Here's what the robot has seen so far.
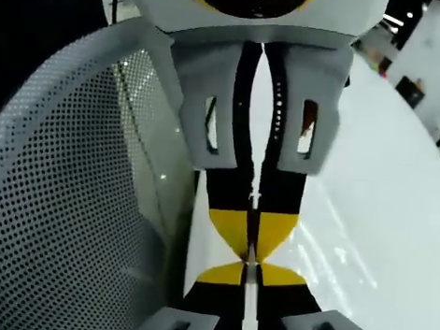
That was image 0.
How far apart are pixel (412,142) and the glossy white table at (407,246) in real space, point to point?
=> The Euclidean distance from pixel (412,142) to the glossy white table at (407,246) measures 519 mm.
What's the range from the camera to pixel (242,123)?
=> Pixel (242,123) has a depth from the camera of 95 mm.
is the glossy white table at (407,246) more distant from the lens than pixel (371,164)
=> no
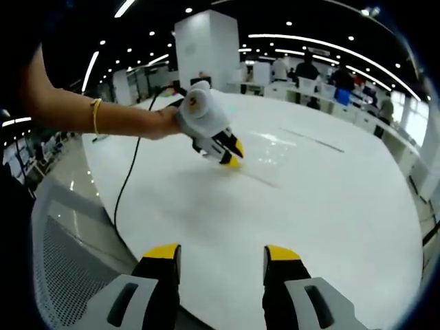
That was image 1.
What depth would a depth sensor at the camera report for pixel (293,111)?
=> Seen from the camera, pixel (293,111) lies at a depth of 733 mm.
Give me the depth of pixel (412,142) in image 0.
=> Measured from the camera, pixel (412,142) in image 0 is 469 mm away.
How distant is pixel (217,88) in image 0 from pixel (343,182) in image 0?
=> distance from pixel (343,182) in image 0 to pixel (217,88) in image 0 is roughly 270 mm
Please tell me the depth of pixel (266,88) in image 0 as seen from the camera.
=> The distance between the lens and pixel (266,88) in image 0 is 376 mm.
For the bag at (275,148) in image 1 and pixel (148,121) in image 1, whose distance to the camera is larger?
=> Measured from the camera, the farther of the bag at (275,148) in image 1 and pixel (148,121) in image 1 is the bag at (275,148) in image 1.
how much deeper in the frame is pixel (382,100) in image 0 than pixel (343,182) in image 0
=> From the viewpoint, pixel (382,100) in image 0 is farther than pixel (343,182) in image 0 by approximately 357 mm.
